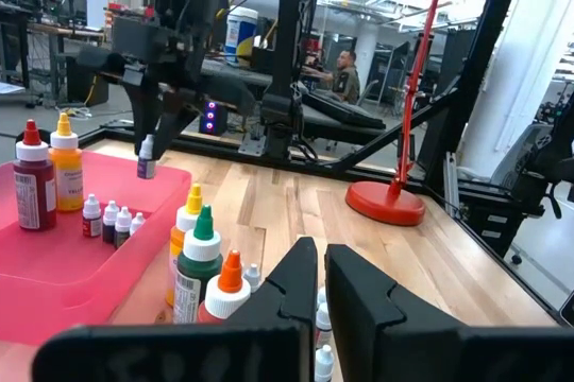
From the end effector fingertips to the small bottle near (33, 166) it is 39.2 cm.
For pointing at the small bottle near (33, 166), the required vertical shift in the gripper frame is down.
